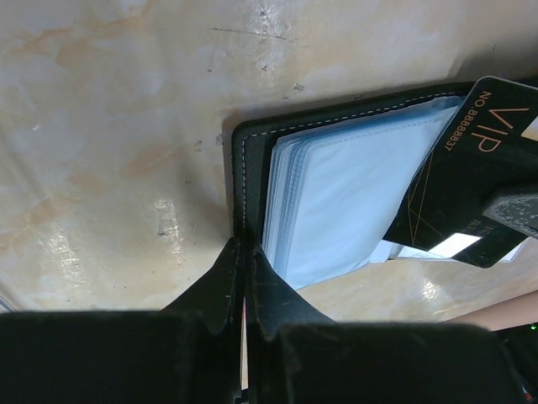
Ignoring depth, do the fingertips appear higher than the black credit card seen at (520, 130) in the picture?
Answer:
no
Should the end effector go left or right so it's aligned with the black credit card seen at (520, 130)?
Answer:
right
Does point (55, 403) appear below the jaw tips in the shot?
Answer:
yes
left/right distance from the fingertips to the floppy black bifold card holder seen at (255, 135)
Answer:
4 millimeters right
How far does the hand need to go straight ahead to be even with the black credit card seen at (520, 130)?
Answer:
16 millimeters
